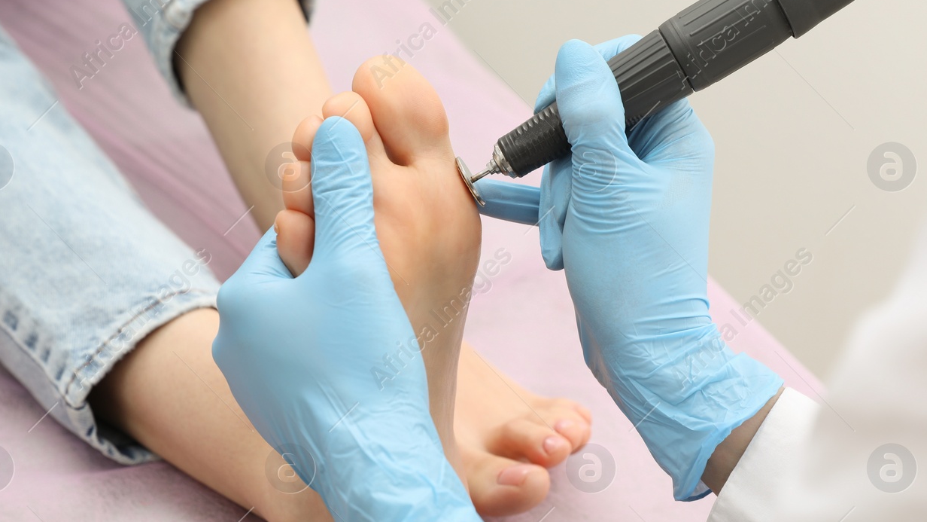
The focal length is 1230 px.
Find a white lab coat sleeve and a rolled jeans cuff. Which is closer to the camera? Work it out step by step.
White lab coat sleeve: pixel (757, 499), depth: about 48.4 cm
Rolled jeans cuff: pixel (107, 360), depth: about 53.4 cm
Comparison: 48.4 < 53.4
Closer to the camera: white lab coat sleeve
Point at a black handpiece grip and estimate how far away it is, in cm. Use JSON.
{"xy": [713, 38], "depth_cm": 45.1}
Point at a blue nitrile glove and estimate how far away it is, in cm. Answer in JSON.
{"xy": [338, 386], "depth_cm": 45.8}
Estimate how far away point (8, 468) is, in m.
0.544
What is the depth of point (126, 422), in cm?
56.0
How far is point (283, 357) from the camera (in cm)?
46.2
